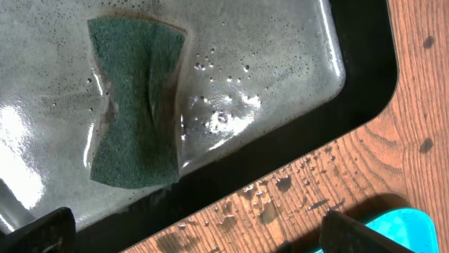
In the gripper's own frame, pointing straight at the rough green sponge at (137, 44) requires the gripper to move up.
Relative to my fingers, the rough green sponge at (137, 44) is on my left.
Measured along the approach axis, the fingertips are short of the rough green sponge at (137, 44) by 59 mm.
